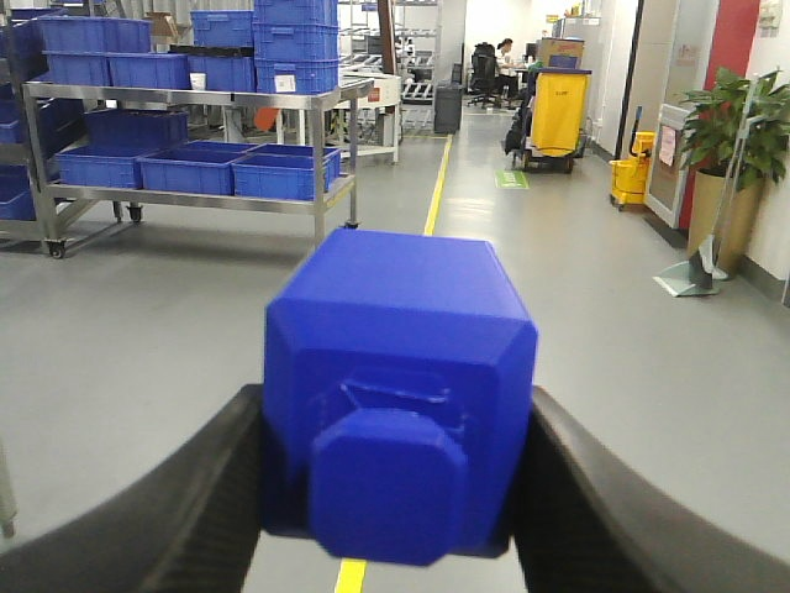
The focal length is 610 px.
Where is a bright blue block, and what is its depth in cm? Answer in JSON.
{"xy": [401, 371], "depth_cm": 10.0}
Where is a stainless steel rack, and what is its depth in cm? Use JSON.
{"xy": [185, 89], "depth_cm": 294.4}
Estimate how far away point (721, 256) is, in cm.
317.6
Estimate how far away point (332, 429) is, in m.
0.098
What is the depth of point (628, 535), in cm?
7.3
